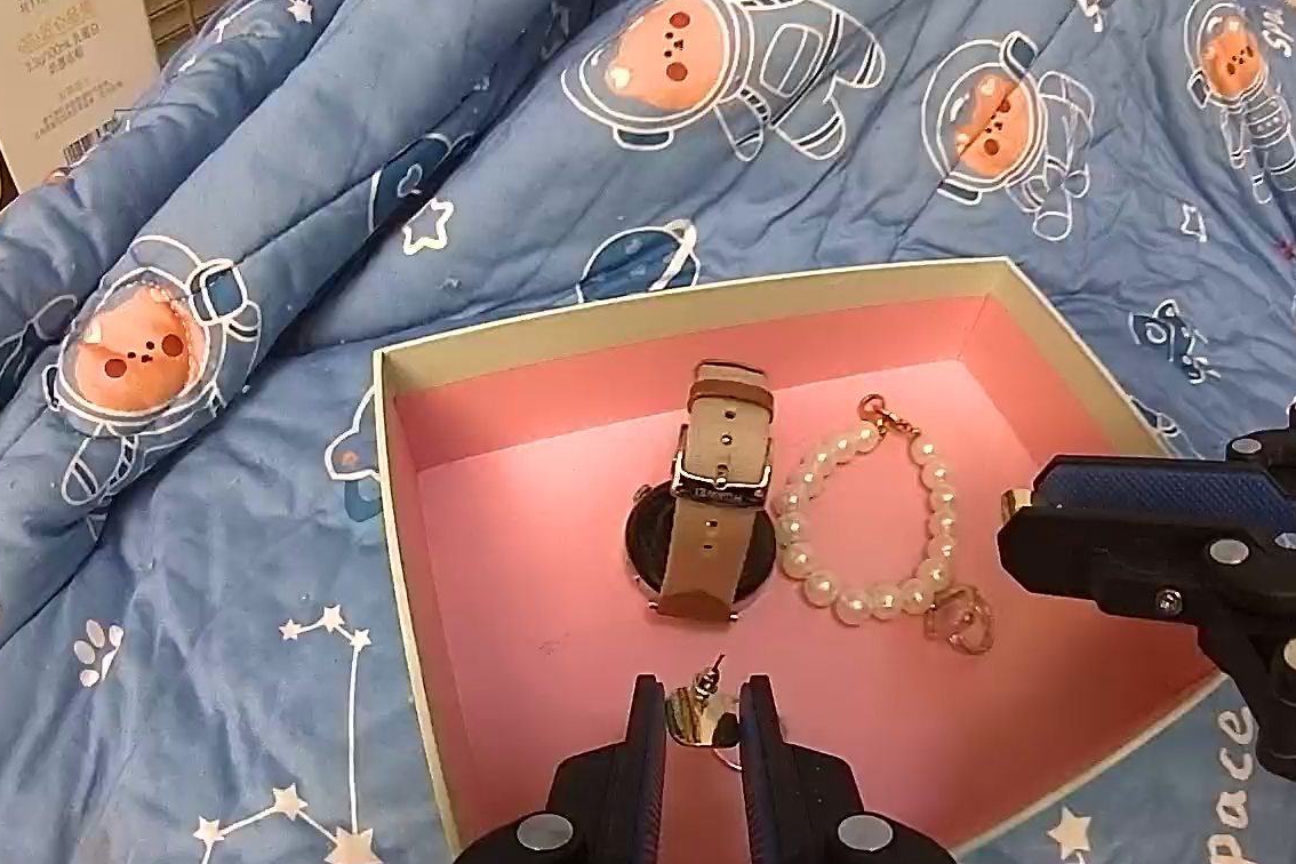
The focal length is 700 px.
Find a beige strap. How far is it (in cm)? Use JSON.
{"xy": [728, 408], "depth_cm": 14.1}
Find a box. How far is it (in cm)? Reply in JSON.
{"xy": [525, 434], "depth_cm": 19.8}
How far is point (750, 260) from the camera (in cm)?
25.4
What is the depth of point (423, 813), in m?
0.139
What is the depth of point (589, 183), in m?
0.215
